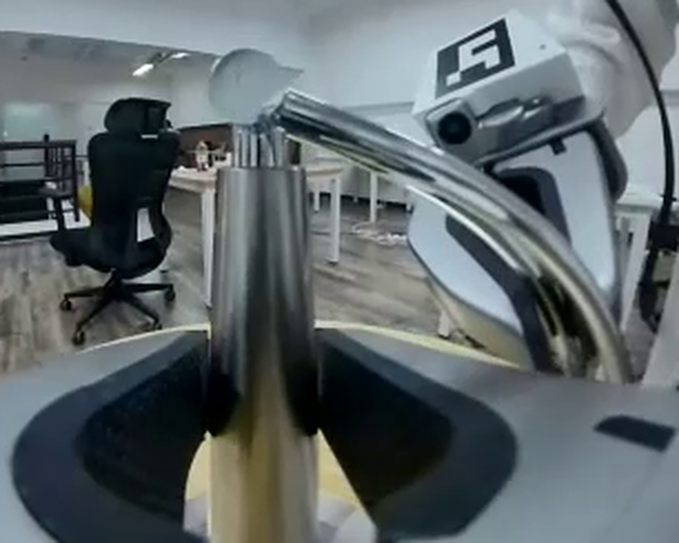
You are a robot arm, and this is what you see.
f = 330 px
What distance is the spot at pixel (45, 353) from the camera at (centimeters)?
Approximately 121.6 centimeters
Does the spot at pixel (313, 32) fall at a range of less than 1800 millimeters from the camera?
No
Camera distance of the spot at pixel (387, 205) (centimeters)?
Approximately 473.6 centimeters
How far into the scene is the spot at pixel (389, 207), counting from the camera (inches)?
Approximately 184.9 inches
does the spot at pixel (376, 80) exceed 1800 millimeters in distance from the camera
Yes
